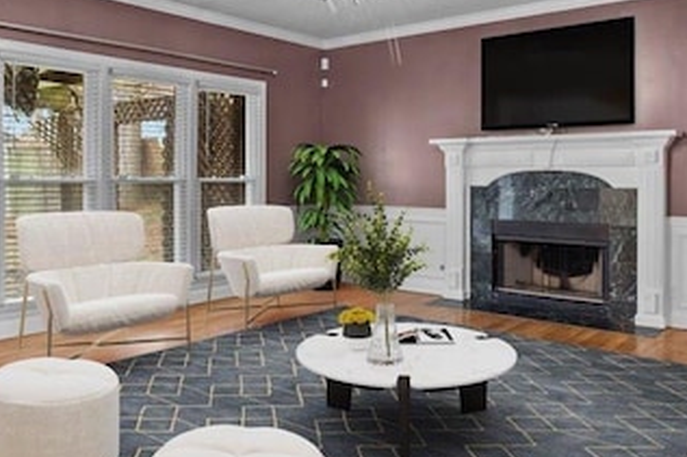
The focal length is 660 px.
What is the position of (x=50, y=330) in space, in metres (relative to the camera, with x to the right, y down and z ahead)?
(-1.75, 0.59, 4.09)

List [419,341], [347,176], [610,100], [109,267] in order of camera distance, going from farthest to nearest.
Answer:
[347,176]
[610,100]
[109,267]
[419,341]

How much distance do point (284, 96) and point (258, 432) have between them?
5142 millimetres

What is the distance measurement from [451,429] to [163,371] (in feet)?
5.95

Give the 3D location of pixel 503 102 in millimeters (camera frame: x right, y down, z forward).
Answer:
(1477, -1166, 5969)

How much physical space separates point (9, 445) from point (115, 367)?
63.4 inches

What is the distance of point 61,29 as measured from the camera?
5.09 meters

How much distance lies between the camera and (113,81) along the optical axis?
5464 mm

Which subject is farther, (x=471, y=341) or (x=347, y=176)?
(x=347, y=176)

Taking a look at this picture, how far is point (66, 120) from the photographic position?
205 inches

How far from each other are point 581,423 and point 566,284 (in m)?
2.72

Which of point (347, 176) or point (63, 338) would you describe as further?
point (347, 176)

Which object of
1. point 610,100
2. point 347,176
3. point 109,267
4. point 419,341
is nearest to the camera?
point 419,341

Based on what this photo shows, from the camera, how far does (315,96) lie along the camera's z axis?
287 inches

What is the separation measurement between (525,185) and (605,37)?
4.64 feet

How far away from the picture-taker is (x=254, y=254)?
18.3 ft

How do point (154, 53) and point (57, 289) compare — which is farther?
point (154, 53)

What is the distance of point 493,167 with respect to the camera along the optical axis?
19.7 ft

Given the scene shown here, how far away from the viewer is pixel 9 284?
16.3 feet

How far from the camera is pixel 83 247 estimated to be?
4.47 metres

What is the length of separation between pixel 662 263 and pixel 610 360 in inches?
51.8

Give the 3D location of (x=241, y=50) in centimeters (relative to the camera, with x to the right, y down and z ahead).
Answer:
(-100, -177, 644)

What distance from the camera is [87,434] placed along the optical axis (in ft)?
8.62
